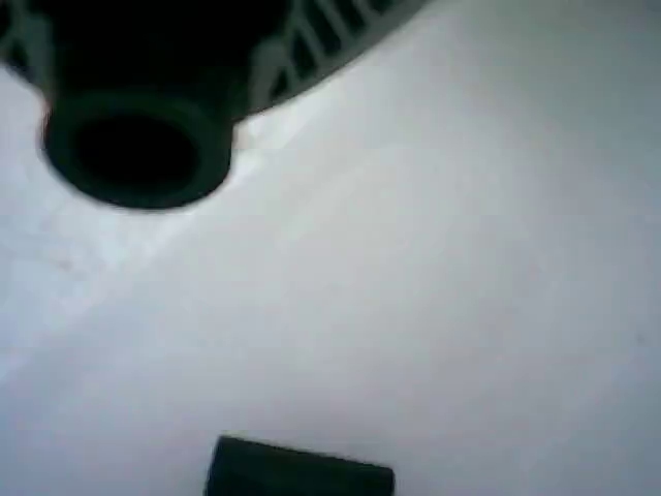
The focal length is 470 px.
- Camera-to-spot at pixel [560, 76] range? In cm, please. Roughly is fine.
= 24
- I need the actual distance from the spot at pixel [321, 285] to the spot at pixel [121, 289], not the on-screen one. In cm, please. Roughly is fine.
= 10
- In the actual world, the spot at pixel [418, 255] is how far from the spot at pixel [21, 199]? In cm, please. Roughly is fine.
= 20
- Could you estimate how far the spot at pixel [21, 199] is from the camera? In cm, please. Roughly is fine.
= 23
